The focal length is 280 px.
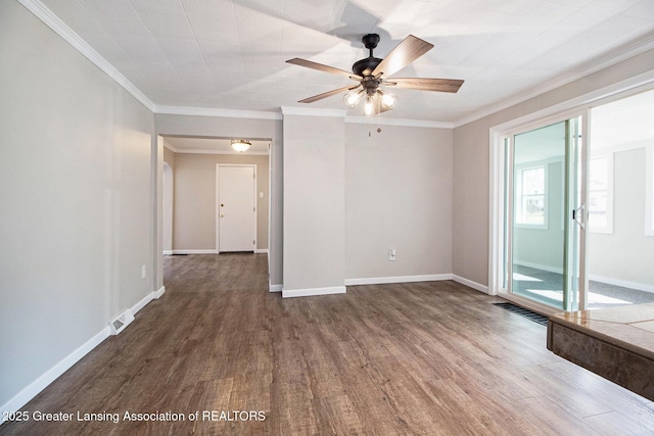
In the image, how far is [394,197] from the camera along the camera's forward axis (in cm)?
421

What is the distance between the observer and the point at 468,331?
255cm

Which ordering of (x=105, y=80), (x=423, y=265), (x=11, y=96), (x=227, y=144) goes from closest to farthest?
(x=11, y=96)
(x=105, y=80)
(x=423, y=265)
(x=227, y=144)

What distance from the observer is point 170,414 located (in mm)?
1518

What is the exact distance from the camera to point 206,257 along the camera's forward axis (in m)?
6.27

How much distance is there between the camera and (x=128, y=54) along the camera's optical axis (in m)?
2.28

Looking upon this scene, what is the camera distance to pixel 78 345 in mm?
2047

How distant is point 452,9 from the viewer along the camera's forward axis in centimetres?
176

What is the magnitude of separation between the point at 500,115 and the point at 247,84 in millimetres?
3026

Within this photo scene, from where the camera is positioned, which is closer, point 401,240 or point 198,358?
point 198,358

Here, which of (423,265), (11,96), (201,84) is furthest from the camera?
(423,265)

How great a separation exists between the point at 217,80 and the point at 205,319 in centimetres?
242

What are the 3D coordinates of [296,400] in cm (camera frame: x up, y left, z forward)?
(-107, 18, 163)

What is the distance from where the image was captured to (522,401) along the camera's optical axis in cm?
161

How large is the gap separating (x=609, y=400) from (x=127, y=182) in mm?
4103

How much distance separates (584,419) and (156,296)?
13.3ft

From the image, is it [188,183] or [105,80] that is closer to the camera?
[105,80]

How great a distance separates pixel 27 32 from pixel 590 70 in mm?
4165

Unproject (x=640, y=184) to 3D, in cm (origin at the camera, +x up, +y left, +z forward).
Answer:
(49, -451, 401)

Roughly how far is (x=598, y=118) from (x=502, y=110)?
1237mm

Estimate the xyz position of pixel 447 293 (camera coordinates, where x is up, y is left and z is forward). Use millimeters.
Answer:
(-1002, -1591, 3686)

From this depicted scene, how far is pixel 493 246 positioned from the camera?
11.7 ft

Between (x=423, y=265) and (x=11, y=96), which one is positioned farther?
(x=423, y=265)
